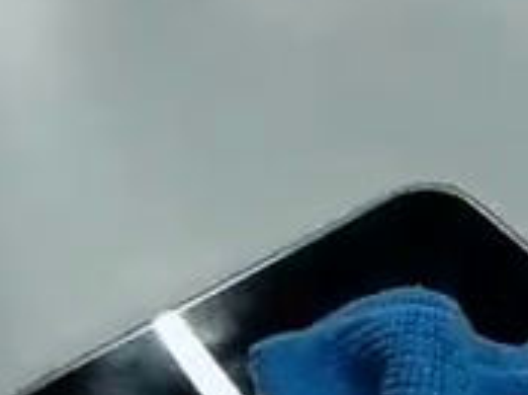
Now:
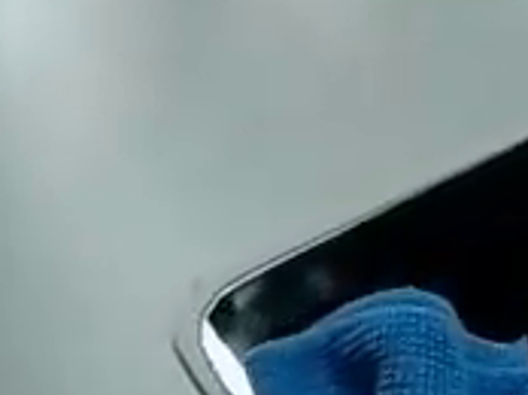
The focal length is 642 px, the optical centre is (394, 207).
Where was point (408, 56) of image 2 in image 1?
[265, 87]
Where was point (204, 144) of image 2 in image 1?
[18, 212]
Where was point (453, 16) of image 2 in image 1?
[333, 30]
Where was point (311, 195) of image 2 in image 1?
[112, 283]
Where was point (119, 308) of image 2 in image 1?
out of view
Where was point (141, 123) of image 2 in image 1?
out of view
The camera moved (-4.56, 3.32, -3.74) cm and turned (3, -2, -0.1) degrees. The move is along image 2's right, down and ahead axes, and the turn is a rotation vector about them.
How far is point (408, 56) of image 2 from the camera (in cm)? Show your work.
Same point in image 1: (265, 87)
Lens distortion: small
With the camera's turn undone = (265, 87) rotated by (-3, 2, 0.1) degrees = (289, 122)
Disparity in x = 289 - 408 = -119 px
Pixels from centre = 289 - 394 = -105 px
Depth = (focal length * move right - pixels from centre * move ahead) / disparity = (642 * (-4.56) - (-105) * (-3.74)) / (-119) = (-2927.52 - 392.7) / (-119) = -3320.22 / (-119) = 27.9 cm
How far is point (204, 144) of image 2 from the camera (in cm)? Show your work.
Same point in image 1: (18, 212)
Lens distortion: too large to triangulate
Estimated depth ≈ 22.0 cm
